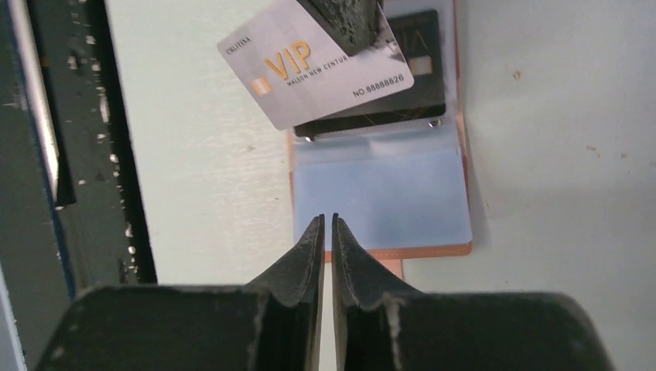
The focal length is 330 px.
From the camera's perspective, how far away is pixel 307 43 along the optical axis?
13.5cm

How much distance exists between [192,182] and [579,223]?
23.9 cm

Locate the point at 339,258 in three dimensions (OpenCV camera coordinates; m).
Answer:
(0.002, 0.021, 0.097)

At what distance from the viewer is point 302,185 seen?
20.3cm

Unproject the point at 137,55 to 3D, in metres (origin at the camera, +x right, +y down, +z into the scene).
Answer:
(-0.130, -0.088, 0.222)

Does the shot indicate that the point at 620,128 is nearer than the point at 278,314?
No

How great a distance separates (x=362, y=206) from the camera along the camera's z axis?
191 millimetres

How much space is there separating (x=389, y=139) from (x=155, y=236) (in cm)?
17.7

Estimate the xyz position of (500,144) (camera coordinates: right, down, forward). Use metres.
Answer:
(0.096, -0.023, 0.188)

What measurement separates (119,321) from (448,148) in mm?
177

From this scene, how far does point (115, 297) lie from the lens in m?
0.033

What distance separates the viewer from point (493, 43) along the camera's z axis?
0.182 m

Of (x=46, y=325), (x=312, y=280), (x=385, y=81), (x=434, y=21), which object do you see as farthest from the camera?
(x=46, y=325)

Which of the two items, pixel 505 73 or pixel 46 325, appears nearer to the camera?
pixel 505 73

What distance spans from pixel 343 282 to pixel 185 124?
185mm

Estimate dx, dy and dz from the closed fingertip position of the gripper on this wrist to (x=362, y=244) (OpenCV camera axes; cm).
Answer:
(1.9, 1.6, 3.8)

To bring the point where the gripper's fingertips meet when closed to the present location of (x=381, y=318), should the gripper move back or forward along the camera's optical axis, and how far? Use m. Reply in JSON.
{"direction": "back", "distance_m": 0.113}

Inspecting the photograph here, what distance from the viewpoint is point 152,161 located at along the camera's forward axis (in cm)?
23.0

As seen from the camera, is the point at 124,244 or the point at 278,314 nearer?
the point at 278,314

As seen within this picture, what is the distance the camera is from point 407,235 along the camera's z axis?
18.1 centimetres

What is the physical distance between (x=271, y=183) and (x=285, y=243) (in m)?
0.041

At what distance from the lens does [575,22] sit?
0.174 meters

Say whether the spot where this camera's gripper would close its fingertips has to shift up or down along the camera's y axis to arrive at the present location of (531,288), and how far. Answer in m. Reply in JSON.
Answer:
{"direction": "down", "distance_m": 0.044}

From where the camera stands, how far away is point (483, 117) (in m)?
0.188

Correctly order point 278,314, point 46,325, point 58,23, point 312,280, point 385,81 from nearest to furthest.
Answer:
point 278,314
point 312,280
point 385,81
point 58,23
point 46,325

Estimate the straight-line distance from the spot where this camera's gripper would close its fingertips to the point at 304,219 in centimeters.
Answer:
5.6

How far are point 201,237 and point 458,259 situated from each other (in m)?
0.170
